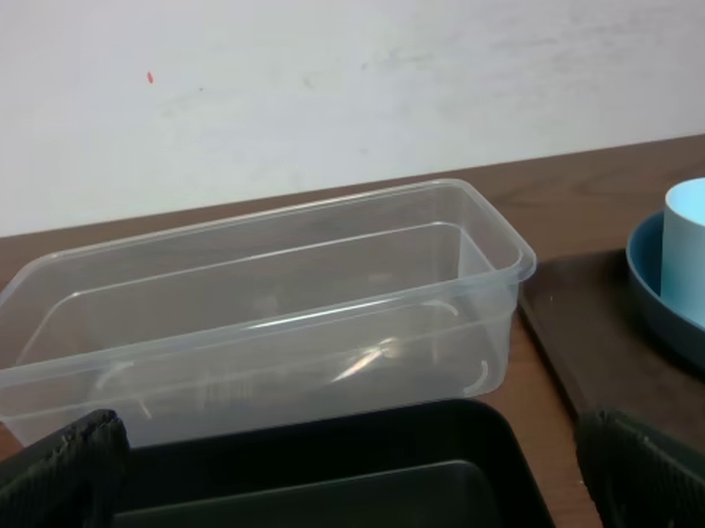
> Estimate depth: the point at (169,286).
35.2cm.
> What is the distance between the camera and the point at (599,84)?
56.7cm.
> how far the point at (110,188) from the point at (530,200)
50.9cm.
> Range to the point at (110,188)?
60.1cm.
